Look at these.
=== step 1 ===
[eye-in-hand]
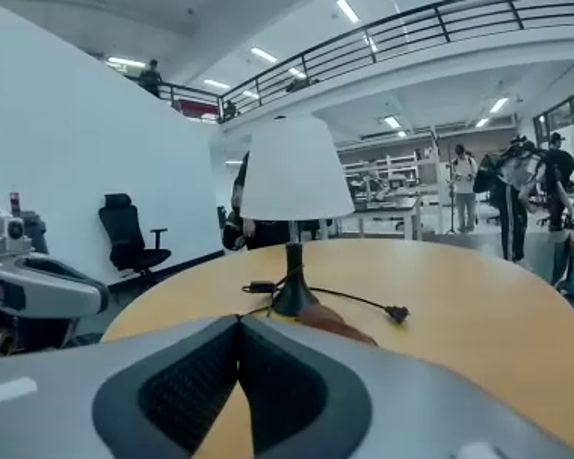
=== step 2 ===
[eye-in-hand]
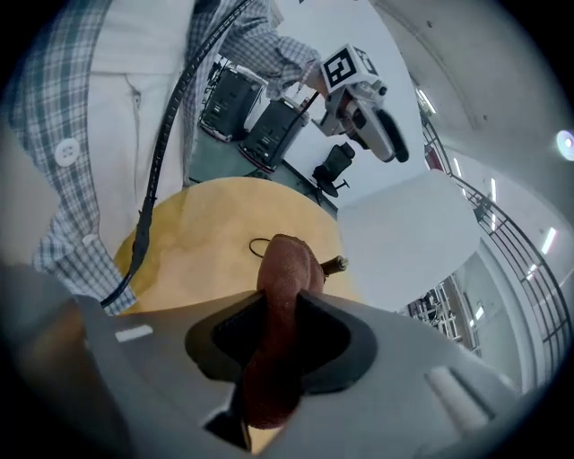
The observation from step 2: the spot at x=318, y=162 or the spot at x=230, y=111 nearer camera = spot at x=230, y=111
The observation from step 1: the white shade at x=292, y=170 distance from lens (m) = 0.34
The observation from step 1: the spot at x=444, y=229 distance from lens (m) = 3.63
